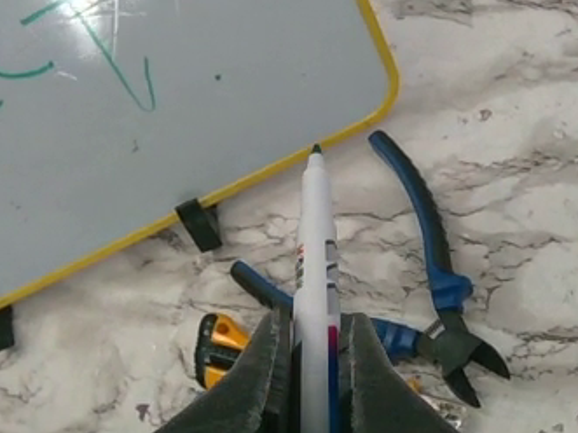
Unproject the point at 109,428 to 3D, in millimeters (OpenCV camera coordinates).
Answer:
(-96, 115, 375)

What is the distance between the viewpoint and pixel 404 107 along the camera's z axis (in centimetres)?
38.8

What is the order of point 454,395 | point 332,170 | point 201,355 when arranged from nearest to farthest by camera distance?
point 454,395 < point 201,355 < point 332,170

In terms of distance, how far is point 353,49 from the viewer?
13.49 inches

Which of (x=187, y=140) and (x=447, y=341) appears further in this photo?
(x=187, y=140)

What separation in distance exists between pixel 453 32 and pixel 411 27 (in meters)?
0.026

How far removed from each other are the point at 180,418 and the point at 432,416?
0.034 m

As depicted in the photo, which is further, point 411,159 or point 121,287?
point 121,287

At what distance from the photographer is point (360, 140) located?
1.278 ft

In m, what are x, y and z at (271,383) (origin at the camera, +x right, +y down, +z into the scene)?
(-0.003, 0.025, 0.104)

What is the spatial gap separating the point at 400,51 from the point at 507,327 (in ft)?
0.581

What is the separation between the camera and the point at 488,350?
0.302 meters

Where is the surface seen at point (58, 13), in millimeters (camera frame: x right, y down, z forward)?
(-101, -90, 316)

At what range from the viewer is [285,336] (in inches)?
5.17

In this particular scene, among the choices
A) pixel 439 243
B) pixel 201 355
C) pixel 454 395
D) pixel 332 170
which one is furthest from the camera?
pixel 332 170

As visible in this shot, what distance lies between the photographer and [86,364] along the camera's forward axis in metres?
0.397

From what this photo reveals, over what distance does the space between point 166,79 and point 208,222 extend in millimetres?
81

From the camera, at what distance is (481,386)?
12.27 inches

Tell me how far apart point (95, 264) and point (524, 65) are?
275 mm

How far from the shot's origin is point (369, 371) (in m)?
0.108

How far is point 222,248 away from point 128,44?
0.407ft

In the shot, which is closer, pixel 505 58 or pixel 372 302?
pixel 372 302

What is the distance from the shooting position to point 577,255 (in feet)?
1.048
